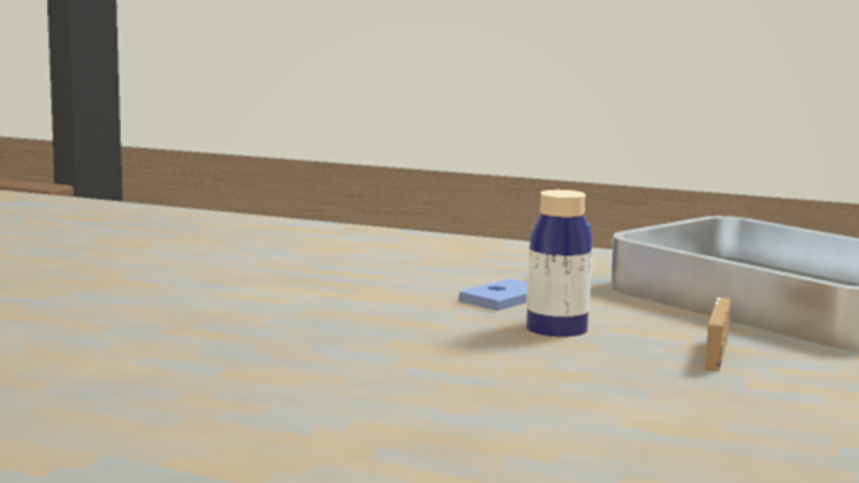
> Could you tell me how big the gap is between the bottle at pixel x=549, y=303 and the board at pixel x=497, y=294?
~0.04 m
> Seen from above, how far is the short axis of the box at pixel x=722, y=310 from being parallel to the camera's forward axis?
~73°
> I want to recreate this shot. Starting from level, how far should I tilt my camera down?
~12°
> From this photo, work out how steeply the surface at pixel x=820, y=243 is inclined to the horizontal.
~90°
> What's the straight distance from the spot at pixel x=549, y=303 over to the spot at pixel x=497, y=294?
~0.09 m
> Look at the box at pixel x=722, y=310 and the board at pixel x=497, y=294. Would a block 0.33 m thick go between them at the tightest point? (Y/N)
N
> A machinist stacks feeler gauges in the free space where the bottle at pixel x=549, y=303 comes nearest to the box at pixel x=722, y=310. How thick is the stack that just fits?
~0.08 m
